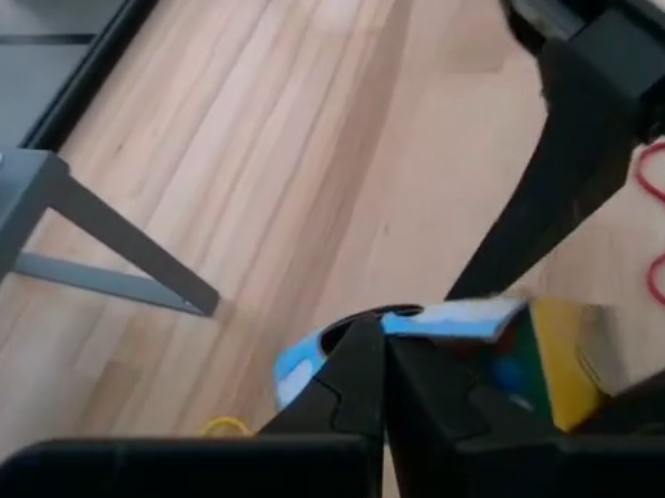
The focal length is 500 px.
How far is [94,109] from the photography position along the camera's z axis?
1.420 ft

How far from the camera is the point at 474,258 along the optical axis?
135 millimetres

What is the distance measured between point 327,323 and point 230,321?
0.195ft

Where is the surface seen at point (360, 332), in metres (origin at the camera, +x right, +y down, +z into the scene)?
(0.005, 0.016, 0.096)

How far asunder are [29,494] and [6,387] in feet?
1.11

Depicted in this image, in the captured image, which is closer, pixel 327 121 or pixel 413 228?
pixel 413 228

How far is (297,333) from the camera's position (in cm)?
26.7

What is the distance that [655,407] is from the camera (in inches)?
4.29

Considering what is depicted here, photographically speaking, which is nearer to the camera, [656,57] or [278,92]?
[656,57]

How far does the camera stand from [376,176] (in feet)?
0.99

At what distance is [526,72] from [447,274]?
0.482 ft

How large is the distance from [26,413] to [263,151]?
0.723 feet

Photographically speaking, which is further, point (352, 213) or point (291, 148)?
point (291, 148)

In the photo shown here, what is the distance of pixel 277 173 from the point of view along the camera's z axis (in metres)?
0.33

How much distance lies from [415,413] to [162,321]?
0.830 ft

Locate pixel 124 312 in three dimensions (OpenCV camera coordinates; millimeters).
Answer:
(-131, 40, 311)

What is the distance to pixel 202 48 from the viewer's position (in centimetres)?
42.8

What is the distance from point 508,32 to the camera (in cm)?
32.9

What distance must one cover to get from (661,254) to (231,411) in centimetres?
22.5

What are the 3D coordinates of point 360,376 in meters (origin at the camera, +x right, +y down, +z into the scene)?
(0.004, 0.020, 0.076)

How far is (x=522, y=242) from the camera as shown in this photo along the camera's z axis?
129 millimetres

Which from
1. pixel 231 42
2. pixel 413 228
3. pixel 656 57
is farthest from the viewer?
pixel 231 42

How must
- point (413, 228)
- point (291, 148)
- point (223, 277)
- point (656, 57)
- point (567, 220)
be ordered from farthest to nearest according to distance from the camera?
point (291, 148)
point (223, 277)
point (413, 228)
point (567, 220)
point (656, 57)
